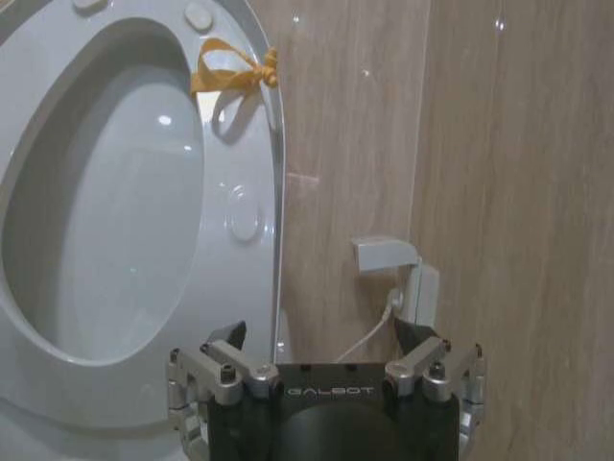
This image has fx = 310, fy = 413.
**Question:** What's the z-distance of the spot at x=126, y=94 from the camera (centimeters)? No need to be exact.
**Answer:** 41 cm

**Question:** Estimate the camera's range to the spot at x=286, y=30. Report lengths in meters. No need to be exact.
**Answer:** 0.68 m

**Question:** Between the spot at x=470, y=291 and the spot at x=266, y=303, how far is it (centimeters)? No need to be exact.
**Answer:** 34 cm

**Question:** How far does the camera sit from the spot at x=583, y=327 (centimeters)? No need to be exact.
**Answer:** 30 cm

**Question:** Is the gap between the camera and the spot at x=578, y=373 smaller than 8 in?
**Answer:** no

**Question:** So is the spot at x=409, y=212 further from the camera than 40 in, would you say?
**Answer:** no

